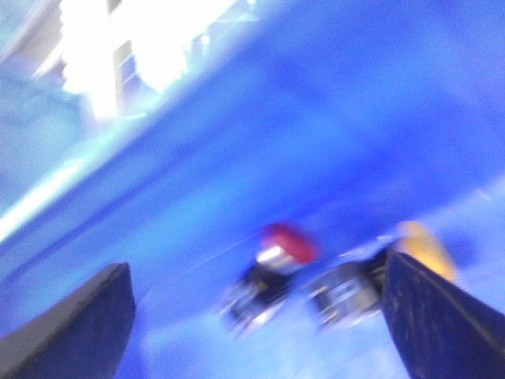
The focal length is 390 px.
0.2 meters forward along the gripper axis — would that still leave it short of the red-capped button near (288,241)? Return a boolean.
False

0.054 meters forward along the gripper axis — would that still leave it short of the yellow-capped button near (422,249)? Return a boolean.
True

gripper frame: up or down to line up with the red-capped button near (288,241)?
Down

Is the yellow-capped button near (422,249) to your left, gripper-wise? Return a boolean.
False

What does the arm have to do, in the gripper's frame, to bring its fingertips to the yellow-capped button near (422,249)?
Right by 0.099 meters, then down by 0.050 meters, then forward by 0.108 meters

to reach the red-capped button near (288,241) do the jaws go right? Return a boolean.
True

